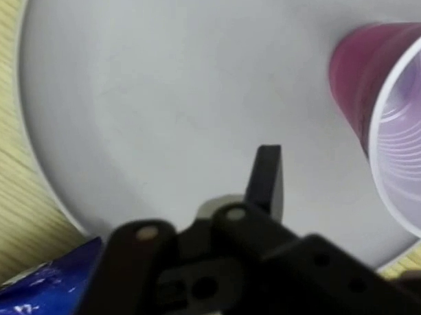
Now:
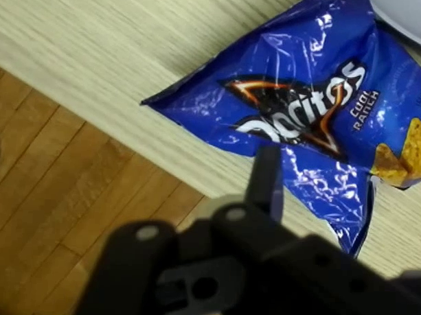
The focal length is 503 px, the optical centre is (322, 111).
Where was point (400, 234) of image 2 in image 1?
out of view
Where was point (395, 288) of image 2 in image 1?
on the gripper
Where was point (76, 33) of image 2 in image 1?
out of view
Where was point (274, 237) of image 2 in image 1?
on the gripper
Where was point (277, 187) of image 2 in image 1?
on the gripper
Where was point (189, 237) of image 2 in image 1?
on the gripper
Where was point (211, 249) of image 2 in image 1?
on the gripper
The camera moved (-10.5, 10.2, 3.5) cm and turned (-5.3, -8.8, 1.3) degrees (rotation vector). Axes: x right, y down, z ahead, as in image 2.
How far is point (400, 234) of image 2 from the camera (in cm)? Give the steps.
In image 1: out of view, so can't triangulate
Depth by eye ≈ 33.5 cm
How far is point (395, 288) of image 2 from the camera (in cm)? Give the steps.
In image 1: it moves with the camera, so can't triangulate
Depth by eye ≈ 8.4 cm
